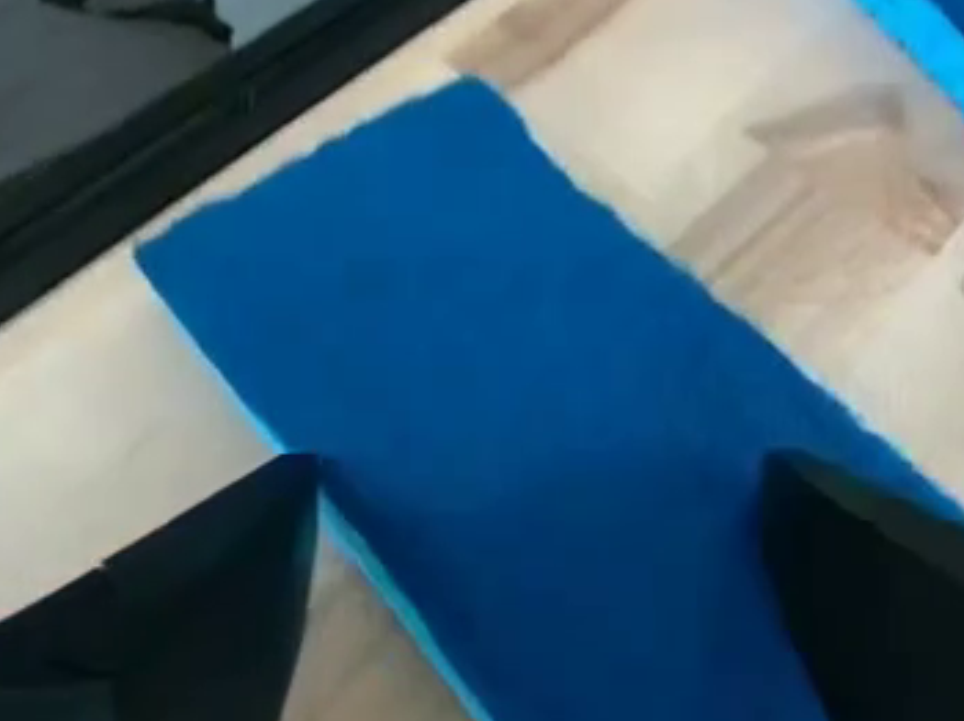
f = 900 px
What move in the plane normal to the approach direction makes the tool tip face the blue sponge @ <557, 521> head-on, in cm?
Answer:
0.0 centimeters left; 0.2 centimeters down
What's the camera depth reading for the blue sponge @ <557, 521>, in cm?
Answer:
about 10.8 centimeters
